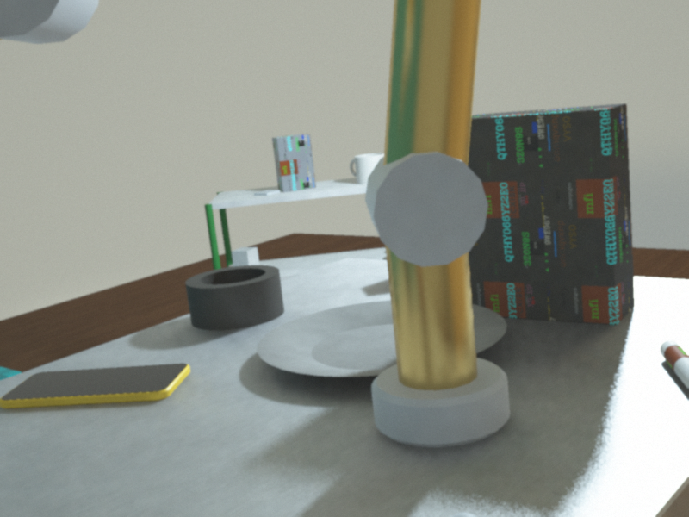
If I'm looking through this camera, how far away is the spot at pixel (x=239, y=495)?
~56.0 cm
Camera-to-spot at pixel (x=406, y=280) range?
~59.7 cm
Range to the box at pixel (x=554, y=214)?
~82.7 cm
